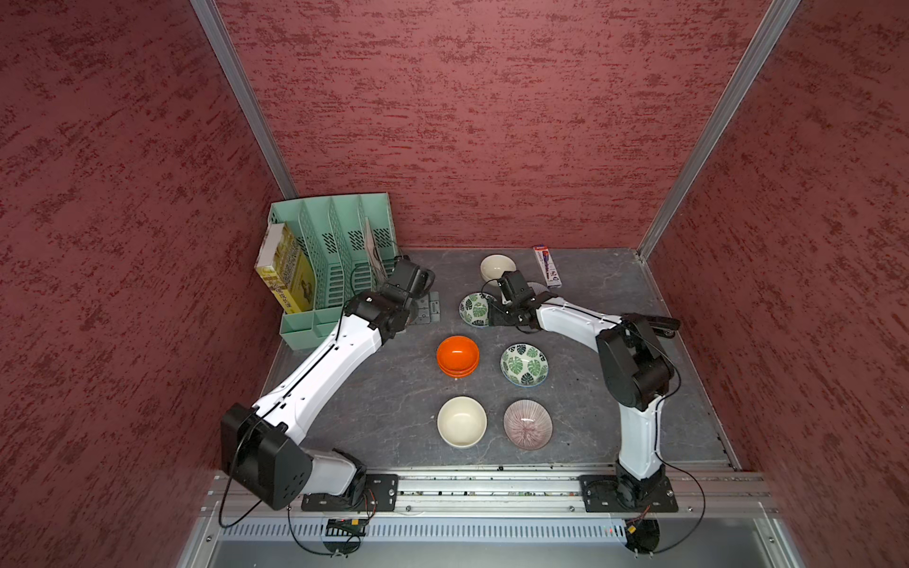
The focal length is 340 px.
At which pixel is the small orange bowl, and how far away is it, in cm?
(457, 355), 92.4 cm
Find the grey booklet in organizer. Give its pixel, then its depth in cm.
(377, 262), 105.2 cm
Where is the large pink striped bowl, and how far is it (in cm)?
(528, 422), 83.9 cm
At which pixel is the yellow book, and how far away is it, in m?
(282, 262), 0.869 m
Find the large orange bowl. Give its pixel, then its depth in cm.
(454, 363), 90.8 cm
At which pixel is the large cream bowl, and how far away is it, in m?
(462, 421), 0.839 m
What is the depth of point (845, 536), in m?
0.608
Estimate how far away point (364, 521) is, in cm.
72.2
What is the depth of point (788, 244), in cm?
71.6
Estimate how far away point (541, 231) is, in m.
1.213
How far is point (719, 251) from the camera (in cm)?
90.9
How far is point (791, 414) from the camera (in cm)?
70.7
